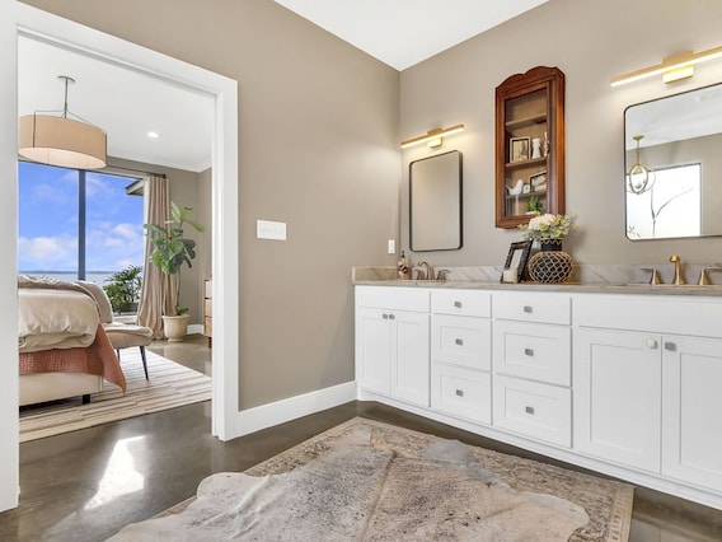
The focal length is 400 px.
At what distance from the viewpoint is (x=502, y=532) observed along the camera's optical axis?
1.44 m

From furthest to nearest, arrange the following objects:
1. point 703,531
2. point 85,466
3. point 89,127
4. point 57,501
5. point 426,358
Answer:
point 89,127 > point 426,358 > point 85,466 > point 57,501 > point 703,531

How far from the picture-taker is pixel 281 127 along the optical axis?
8.94 feet

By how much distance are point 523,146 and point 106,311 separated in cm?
377

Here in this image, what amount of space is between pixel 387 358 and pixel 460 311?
0.72 m

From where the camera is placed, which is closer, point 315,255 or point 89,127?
point 315,255

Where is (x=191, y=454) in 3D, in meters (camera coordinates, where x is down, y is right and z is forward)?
(1.00, -0.92, 2.22)

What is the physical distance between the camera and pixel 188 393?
3362mm

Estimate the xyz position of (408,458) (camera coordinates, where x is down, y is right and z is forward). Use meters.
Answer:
(0.97, 0.25, 2.08)

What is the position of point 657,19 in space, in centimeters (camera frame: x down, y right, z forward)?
(-141, 167, 220)

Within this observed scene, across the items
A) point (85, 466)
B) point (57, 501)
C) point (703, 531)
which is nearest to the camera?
point (703, 531)

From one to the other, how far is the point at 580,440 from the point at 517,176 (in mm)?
1750

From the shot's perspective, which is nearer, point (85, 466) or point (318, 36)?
point (85, 466)

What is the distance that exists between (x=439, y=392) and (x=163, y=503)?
1.59 m

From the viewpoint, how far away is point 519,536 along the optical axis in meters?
1.42

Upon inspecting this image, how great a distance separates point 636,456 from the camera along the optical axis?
5.84 ft

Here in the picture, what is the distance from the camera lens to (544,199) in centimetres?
266

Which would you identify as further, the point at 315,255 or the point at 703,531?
the point at 315,255

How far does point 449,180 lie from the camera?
10.4 feet

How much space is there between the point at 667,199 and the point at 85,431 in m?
3.69

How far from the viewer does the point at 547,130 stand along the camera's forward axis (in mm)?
2627

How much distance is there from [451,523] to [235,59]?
2.69 metres

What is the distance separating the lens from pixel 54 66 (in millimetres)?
3507
